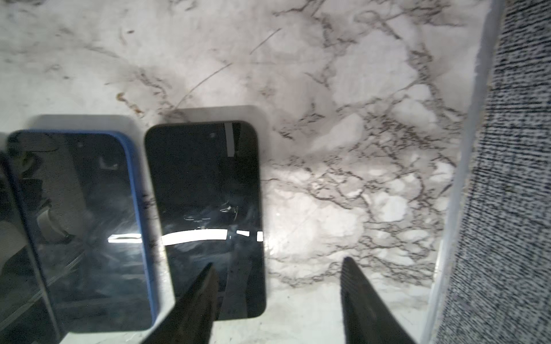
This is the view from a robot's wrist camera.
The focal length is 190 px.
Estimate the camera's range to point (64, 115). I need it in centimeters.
12.1 centimeters
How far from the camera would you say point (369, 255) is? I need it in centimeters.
15.9 centimeters
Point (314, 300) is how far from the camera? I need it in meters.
0.166 meters
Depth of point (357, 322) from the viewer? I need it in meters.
0.076 meters
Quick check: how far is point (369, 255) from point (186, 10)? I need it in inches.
8.2 inches
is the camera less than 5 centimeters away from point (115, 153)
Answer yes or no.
no
